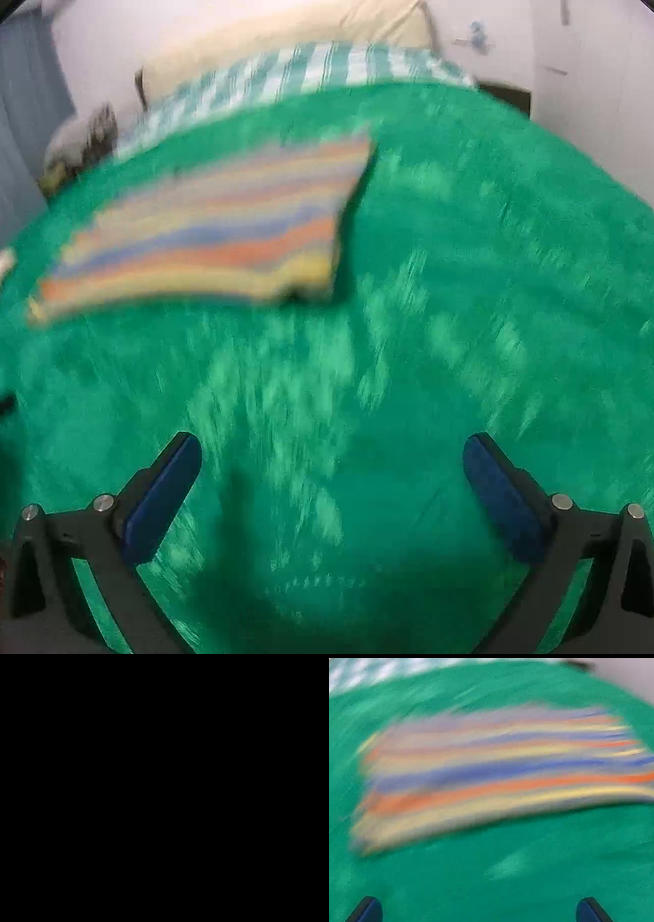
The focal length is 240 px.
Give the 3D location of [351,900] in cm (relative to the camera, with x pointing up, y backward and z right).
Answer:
(-7.2, -13.0, -9.6)

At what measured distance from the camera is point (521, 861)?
161 millimetres

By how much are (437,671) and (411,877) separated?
81.3 cm

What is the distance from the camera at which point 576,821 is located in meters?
0.192

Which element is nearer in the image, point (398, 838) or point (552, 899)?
point (552, 899)

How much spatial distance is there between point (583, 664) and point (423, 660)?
1.065 meters

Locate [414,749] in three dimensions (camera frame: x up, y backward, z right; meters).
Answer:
(0.051, -0.276, -0.091)

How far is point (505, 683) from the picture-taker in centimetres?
55.2

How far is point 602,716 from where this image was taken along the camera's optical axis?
0.374m

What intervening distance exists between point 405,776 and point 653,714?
548 mm

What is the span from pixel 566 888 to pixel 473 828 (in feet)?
0.276

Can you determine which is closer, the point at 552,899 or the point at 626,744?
the point at 552,899

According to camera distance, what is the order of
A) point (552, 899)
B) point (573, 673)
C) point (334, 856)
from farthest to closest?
1. point (573, 673)
2. point (334, 856)
3. point (552, 899)

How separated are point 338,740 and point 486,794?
295 millimetres

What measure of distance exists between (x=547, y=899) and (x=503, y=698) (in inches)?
15.10

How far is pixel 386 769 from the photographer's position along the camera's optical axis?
23.7 cm

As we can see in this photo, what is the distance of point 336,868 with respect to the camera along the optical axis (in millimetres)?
151

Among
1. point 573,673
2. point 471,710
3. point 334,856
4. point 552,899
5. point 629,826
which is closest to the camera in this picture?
point 552,899

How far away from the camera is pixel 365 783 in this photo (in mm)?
236

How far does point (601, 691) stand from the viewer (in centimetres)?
55.3

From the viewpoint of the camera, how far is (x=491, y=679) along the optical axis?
593 mm

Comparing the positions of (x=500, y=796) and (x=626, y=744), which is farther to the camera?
(x=626, y=744)

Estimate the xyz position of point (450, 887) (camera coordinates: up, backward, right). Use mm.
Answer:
(-62, -144, -26)
